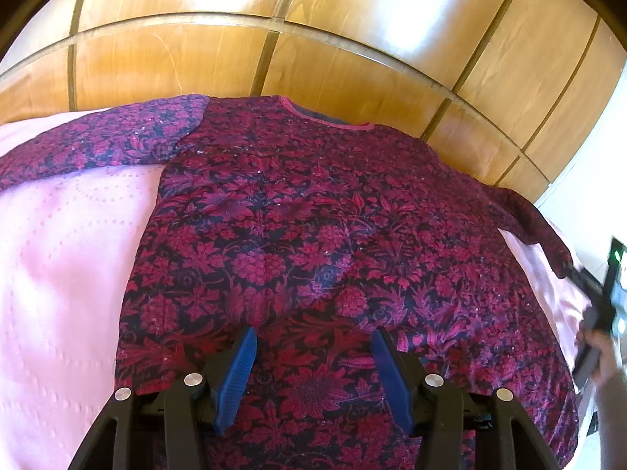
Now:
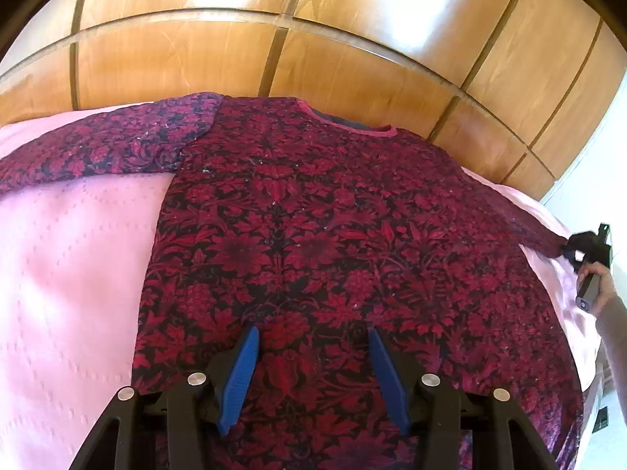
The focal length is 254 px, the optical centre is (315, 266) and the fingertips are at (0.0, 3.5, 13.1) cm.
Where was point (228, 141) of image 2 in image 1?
[217, 134]
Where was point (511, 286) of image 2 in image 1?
[485, 261]
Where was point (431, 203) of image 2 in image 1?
[402, 183]
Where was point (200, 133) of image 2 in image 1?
[192, 127]
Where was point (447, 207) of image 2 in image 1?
[418, 188]
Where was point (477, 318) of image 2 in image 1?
[445, 280]
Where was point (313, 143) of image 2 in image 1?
[293, 136]
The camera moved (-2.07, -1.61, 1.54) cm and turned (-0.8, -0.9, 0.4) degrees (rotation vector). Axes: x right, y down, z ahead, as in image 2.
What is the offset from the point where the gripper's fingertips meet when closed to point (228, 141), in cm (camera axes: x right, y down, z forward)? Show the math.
In image 1: (217, 134)
Lens distortion: too large to triangulate
Depth by eye ≈ 18.8 cm
Right of the camera ≈ -7.5 cm
Down from the camera ≈ -10.6 cm
Offset = (right, down, depth) - fingertips = (-7.5, -10.6, 18.8) - (0.0, 3.5, 13.1) = (-7.5, -14.1, 5.7) cm
Would the fingertips close on that exact spot? no
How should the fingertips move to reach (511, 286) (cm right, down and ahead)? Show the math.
In image 1: (485, 261)
Lens distortion: too large to triangulate
Depth by eye ≈ 19.8 cm
Right of the camera ≈ 19.7 cm
Down from the camera ≈ 2.1 cm
Offset = (right, down, depth) - fingertips = (19.7, 2.1, 19.8) - (0.0, 3.5, 13.1) = (19.7, -1.4, 6.7) cm
Would the fingertips close on that exact spot? no
